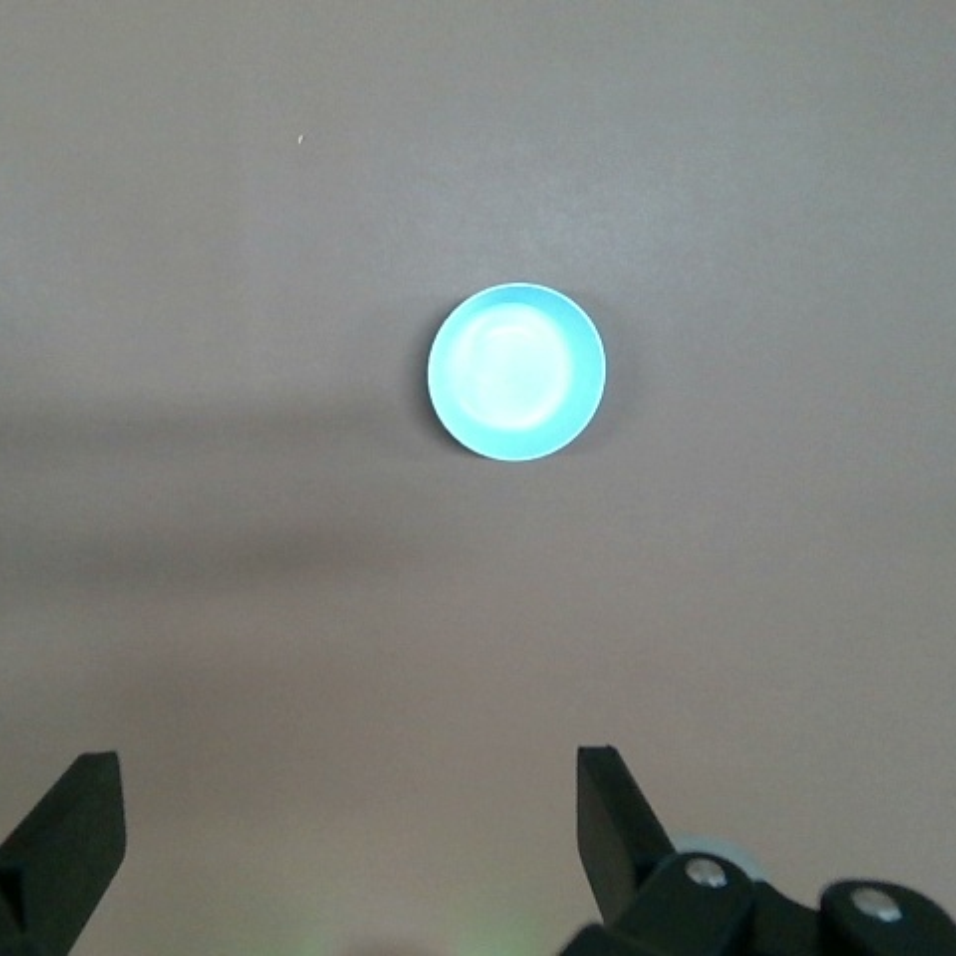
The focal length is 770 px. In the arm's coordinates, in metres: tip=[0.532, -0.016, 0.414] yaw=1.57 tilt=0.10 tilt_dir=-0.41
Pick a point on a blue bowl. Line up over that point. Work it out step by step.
Blue bowl: pixel (516, 371)
Where the gripper would land: (403, 445)
Error right in the picture: about 0.082 m
Error up in the picture: about 0.055 m
Picture right, in the arm's axes = (cos(yaw), sin(yaw)) = (cos(1.57), sin(1.57)) = (0.001, 1.000)
Picture up, in the arm's axes = (-sin(yaw), cos(yaw)) = (-1.000, 0.001)
Move = error right * picture right + error up * picture up = 0.082 * (0.001, 1.000) + 0.055 * (-1.000, 0.001) = (-0.055, 0.082) m
Target = tip + move = (0.532, -0.016) + (-0.055, 0.082) = (0.477, 0.066) m
Length of the move = sqrt((-0.055)^2 + 0.082^2) = 0.099 m
Lined up before the move (within 0.02 m)? 0.099 >= 0.02, so no
